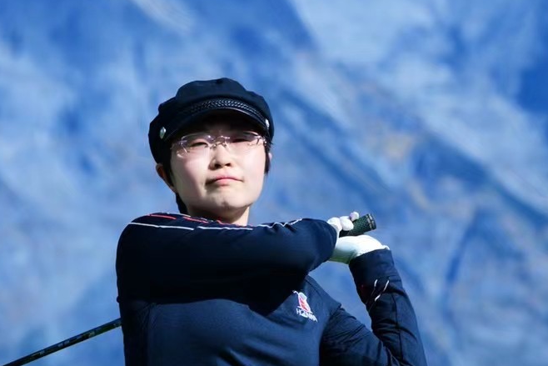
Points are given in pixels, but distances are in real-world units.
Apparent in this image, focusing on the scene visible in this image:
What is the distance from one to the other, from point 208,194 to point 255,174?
164mm

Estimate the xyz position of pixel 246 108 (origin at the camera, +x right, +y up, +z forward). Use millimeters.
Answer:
(-86, 227, 5250)

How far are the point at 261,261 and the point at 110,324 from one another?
76 cm

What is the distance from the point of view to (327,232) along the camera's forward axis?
17.0 feet

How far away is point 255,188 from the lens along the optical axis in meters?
5.39

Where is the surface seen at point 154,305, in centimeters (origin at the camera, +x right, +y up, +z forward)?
(-35, -36, 505)

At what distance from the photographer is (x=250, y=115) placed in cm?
525

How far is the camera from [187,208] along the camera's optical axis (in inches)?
215

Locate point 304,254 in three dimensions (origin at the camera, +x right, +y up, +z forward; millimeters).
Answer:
(88, -209, 4983)

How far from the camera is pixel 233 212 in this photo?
5.32 metres

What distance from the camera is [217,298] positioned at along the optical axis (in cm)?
501

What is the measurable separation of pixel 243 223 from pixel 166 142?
356 millimetres

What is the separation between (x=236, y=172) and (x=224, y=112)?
0.20m

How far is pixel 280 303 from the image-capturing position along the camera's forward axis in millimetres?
5080

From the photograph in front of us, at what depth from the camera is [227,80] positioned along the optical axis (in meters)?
5.37

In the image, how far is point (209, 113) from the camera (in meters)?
5.22

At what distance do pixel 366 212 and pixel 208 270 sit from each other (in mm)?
1146

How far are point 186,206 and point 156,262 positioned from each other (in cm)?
45
